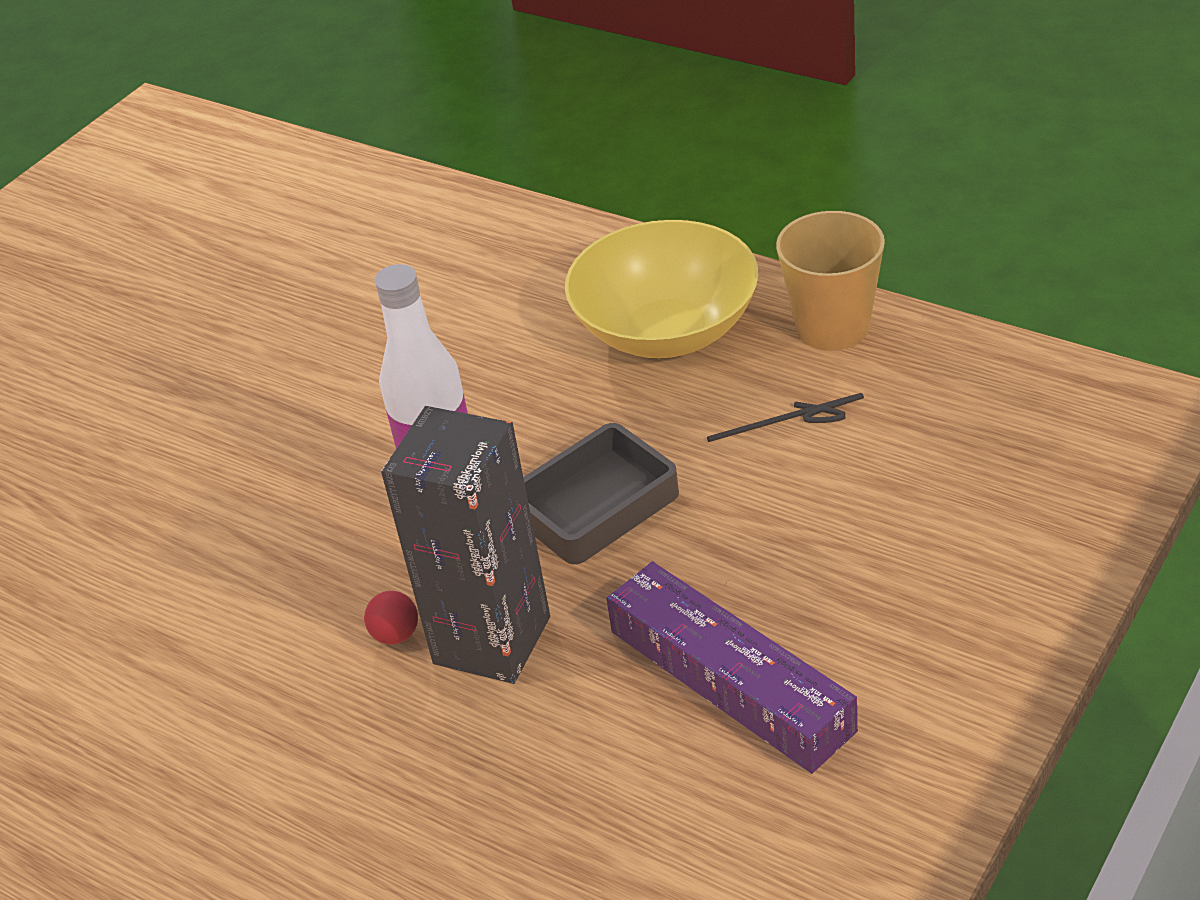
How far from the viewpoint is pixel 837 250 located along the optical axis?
1.532 m

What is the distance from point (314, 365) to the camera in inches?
62.43

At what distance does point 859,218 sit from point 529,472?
351 mm

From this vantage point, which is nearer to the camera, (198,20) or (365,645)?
(365,645)

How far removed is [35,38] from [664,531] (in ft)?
8.198

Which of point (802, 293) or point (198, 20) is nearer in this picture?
point (802, 293)

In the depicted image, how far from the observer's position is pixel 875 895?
1.134 meters

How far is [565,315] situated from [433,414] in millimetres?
402

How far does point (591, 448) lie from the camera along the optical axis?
1441mm

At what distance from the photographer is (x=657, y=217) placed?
279.4 cm

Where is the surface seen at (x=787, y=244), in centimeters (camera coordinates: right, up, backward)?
(15.8, 17.3, -150.9)

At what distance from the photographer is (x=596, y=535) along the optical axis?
1368 mm

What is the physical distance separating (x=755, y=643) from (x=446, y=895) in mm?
271

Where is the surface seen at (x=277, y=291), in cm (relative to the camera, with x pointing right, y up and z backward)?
(-30.1, 14.8, -167.2)

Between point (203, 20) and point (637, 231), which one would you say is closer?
point (637, 231)

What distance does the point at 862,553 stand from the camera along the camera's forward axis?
134.9 cm

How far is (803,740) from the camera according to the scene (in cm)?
118.8
